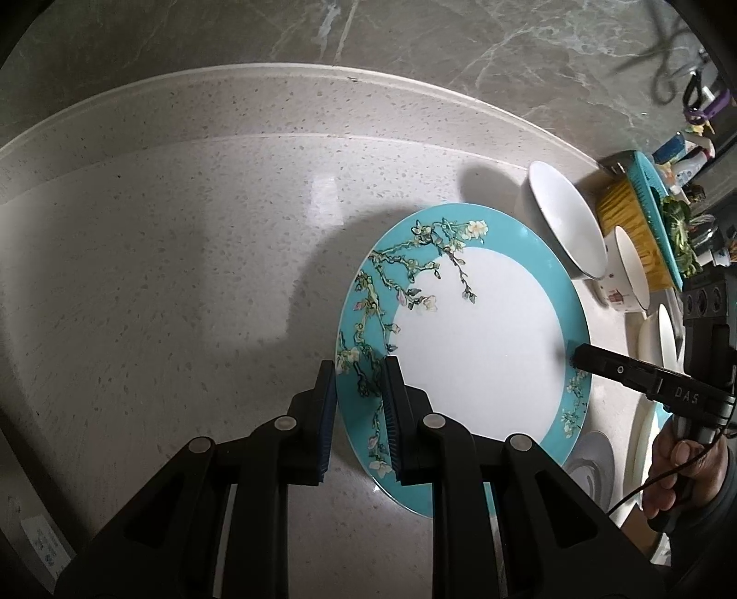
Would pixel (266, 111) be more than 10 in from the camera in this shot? no
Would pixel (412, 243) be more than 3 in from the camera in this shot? yes
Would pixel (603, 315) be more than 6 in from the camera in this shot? yes
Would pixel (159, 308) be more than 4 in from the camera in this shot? yes
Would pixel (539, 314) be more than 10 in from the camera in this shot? no
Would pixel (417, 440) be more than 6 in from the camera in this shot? no
